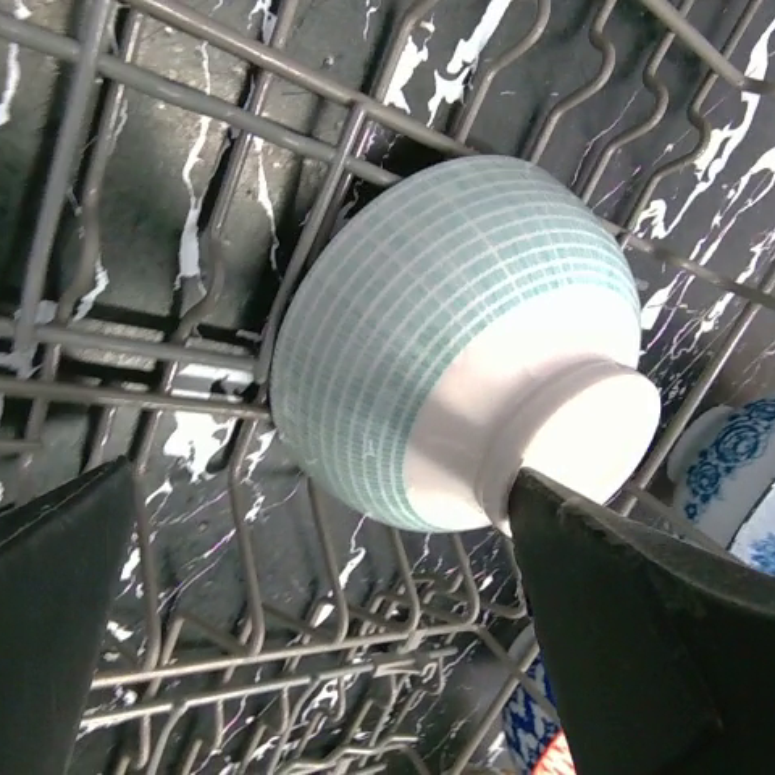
Q1. the bowl @ (x=457, y=343), width
A1. Roughly 3.7 inches.

